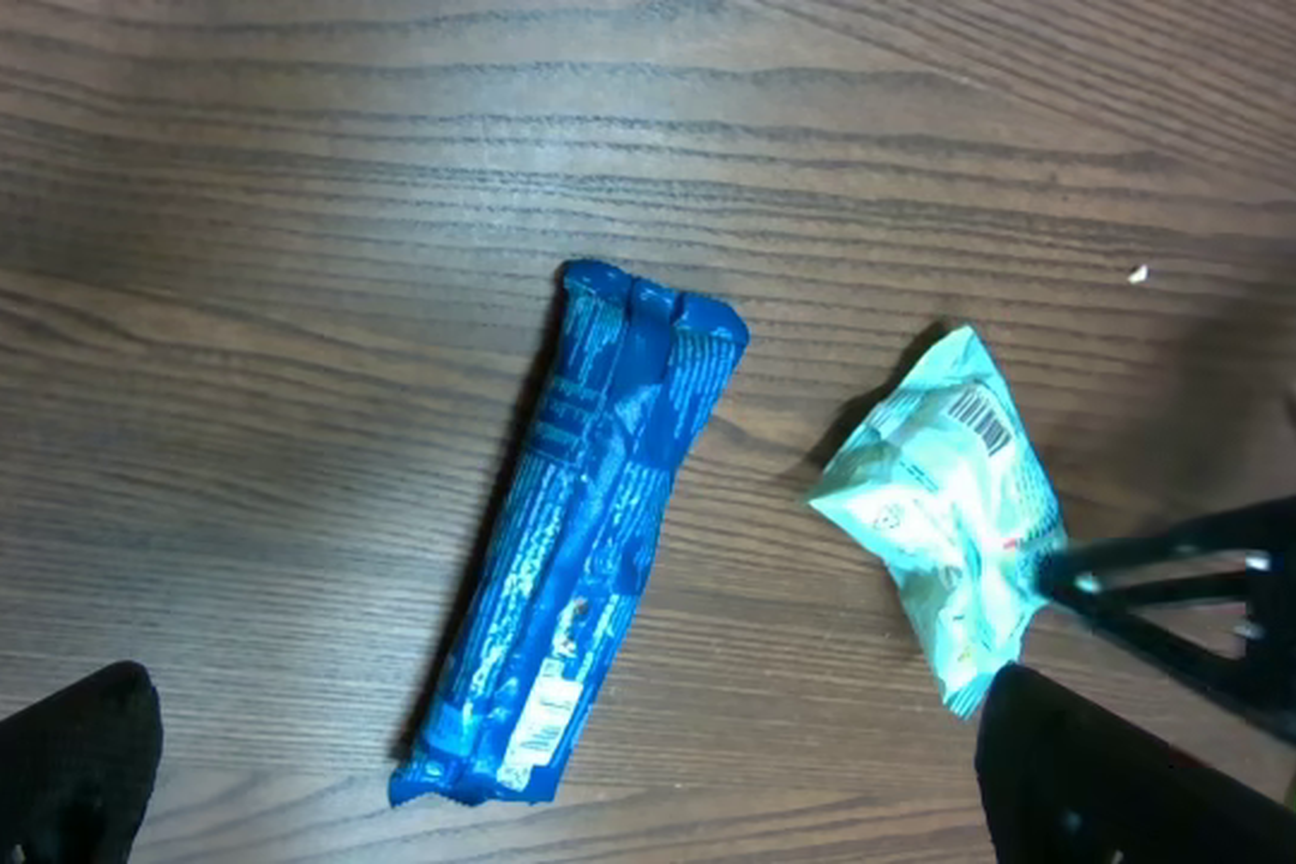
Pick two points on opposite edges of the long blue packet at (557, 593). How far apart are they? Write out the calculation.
True span ≈ 18.5 cm
Endpoints: (488, 798), (662, 287)
Span in pixels = √((662 - 488)² + (798 - 287)²) = 540 px
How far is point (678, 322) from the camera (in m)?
0.240
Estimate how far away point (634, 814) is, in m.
0.320
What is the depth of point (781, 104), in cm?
24.5
